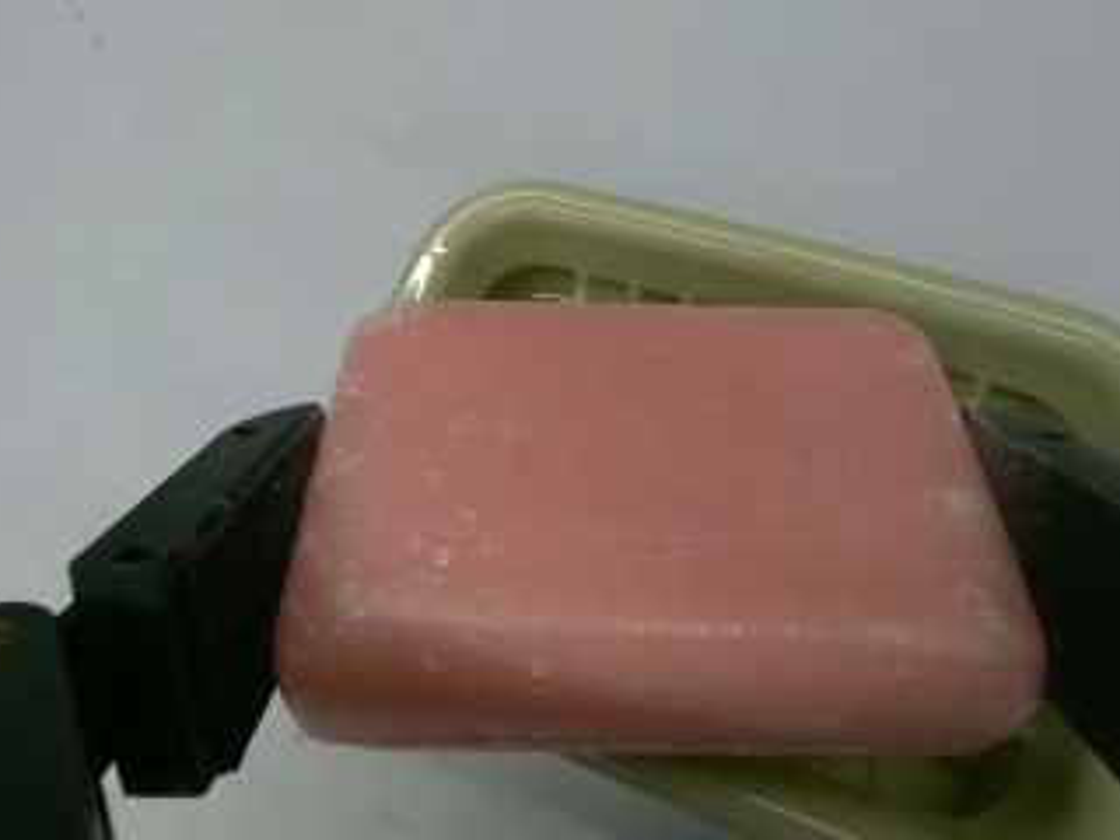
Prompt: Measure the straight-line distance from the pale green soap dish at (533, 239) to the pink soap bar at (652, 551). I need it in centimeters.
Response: 7.8

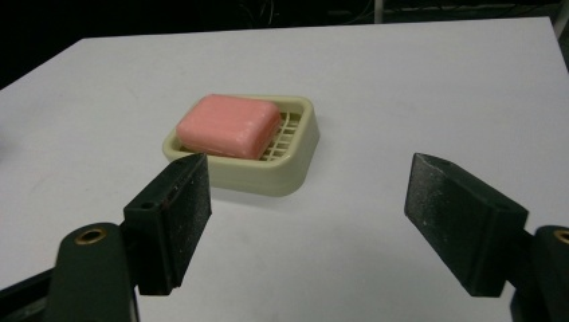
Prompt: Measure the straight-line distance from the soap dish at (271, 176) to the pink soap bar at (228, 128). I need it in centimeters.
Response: 5.2

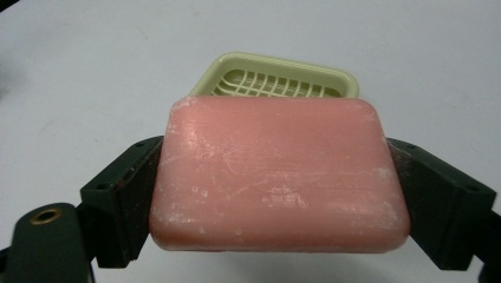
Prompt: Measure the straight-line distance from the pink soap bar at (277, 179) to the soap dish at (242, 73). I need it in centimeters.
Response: 17.2

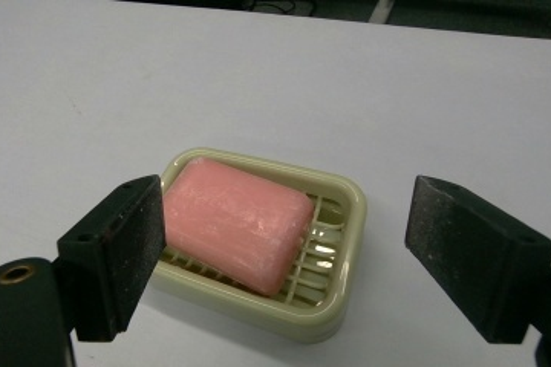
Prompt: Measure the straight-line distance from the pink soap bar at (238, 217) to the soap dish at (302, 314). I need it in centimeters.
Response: 5.4

